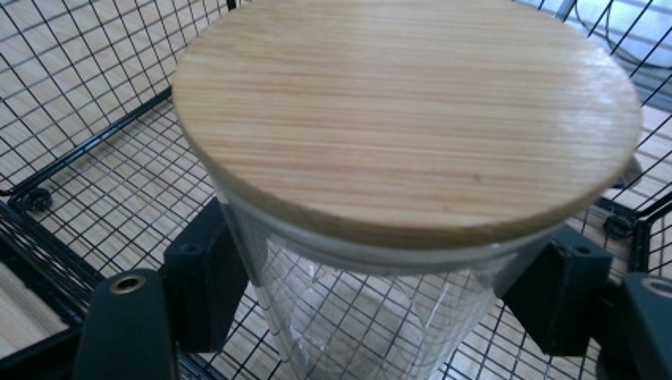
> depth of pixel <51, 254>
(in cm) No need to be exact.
About 18 cm.
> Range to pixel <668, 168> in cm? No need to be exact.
About 23 cm.
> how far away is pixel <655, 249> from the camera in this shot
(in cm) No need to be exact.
About 19 cm.
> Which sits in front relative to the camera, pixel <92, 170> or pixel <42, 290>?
Pixel <42, 290>.
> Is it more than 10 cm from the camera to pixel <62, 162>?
Yes.
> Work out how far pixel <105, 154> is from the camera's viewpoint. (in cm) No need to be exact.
About 22 cm.
